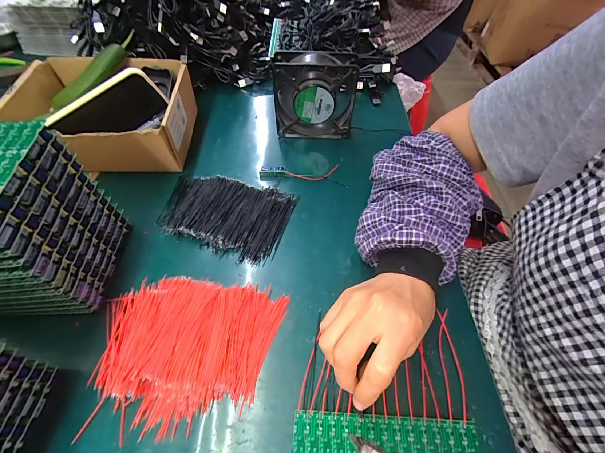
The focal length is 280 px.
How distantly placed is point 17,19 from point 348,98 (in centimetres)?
71.1

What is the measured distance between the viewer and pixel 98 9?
0.445 meters

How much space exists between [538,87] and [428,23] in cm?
83.9

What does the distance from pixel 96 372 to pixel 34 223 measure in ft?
0.490

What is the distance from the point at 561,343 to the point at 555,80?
0.212 metres

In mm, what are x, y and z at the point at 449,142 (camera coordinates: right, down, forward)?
(179, -102, 338)

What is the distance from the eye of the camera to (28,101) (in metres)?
0.405

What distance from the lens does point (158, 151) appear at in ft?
1.259

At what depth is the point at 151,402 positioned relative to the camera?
254mm

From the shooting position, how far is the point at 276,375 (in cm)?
26.9

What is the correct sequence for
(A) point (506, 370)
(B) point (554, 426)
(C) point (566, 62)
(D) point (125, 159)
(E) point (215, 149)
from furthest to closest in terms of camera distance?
(E) point (215, 149), (D) point (125, 159), (A) point (506, 370), (B) point (554, 426), (C) point (566, 62)

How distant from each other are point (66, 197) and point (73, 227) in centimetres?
3.0

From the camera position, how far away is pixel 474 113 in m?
0.303

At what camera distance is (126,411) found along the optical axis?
0.252 m

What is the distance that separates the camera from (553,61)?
9.00 inches

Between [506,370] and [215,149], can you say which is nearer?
[506,370]

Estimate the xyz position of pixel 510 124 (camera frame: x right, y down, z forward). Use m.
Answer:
(0.204, -0.100, 0.272)

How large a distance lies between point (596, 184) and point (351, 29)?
0.488 meters

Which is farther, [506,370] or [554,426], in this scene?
[506,370]

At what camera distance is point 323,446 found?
0.227 metres

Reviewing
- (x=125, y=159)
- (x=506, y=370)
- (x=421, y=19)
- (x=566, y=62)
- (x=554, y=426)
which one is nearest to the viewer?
(x=566, y=62)

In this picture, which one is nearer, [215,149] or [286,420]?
[286,420]

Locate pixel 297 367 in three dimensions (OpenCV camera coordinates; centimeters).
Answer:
(-0.5, 13.9, 27.3)
